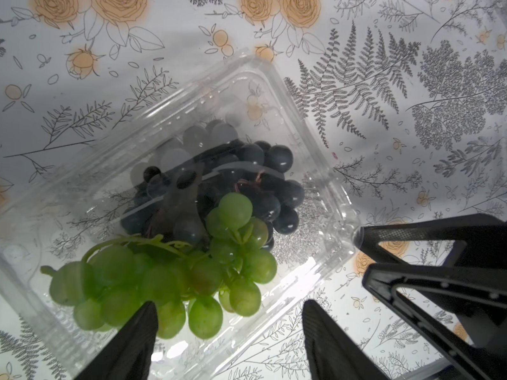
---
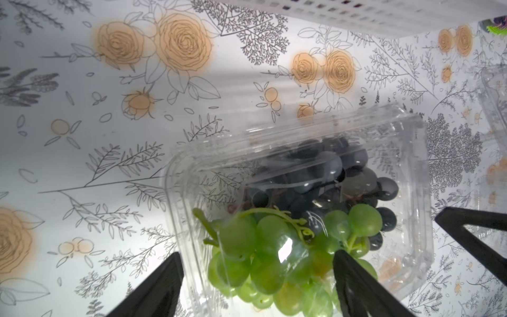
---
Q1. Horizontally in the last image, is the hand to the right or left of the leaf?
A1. right

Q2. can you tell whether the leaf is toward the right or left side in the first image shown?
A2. left

